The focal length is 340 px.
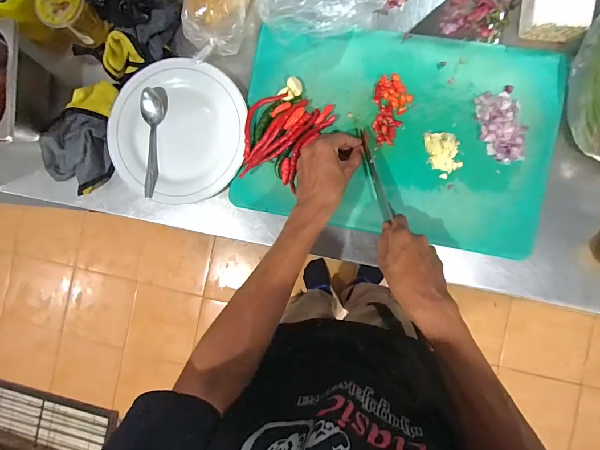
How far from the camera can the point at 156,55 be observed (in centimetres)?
51.0

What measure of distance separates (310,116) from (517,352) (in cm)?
129.5

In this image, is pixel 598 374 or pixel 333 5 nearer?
pixel 333 5

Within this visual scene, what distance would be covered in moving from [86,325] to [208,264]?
24.79 inches

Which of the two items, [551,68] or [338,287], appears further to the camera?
[338,287]

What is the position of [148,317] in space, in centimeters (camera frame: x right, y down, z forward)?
(-68.2, 41.4, 146.9)

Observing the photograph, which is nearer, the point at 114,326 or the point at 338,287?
the point at 338,287

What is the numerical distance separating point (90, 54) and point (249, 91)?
26.8 centimetres

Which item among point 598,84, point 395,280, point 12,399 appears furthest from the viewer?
point 12,399

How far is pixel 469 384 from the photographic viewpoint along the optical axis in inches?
13.90

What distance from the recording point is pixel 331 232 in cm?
51.9

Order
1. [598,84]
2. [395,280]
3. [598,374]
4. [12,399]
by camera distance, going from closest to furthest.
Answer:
[395,280] → [598,84] → [598,374] → [12,399]

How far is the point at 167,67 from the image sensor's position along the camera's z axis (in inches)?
20.22

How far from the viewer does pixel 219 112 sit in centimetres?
51.5

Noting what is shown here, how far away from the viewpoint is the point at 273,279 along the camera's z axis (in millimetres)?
374

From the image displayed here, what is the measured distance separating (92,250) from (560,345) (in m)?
1.89

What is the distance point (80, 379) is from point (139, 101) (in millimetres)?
1522

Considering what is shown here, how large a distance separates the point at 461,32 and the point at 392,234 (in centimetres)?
32.1

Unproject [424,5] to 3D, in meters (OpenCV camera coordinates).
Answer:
(0.184, -0.328, 0.516)

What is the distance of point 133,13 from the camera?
46.4cm

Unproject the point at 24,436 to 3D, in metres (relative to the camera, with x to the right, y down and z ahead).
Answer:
(-1.274, 0.975, 1.481)

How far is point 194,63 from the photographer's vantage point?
1.683 feet

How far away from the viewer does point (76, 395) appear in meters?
1.49
